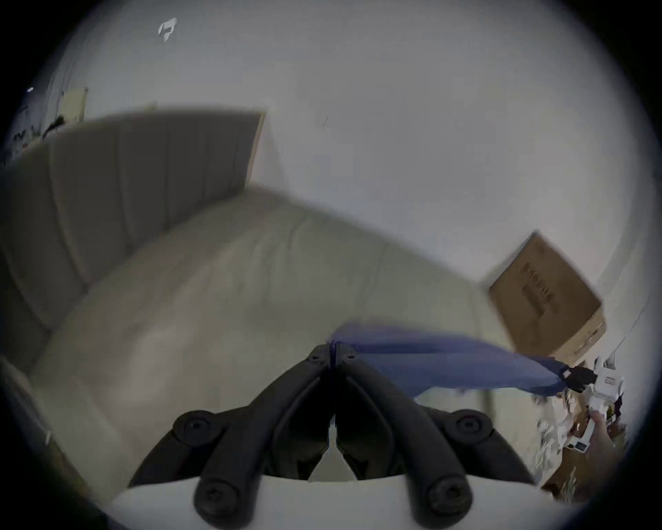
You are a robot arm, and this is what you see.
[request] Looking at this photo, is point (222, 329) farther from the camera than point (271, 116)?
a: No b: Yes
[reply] a
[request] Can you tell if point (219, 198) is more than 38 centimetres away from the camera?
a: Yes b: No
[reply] a
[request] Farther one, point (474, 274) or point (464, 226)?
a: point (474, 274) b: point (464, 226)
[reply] a
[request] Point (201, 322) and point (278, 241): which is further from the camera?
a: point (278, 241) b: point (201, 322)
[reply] a
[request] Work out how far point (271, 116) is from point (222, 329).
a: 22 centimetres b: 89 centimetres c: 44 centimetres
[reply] b
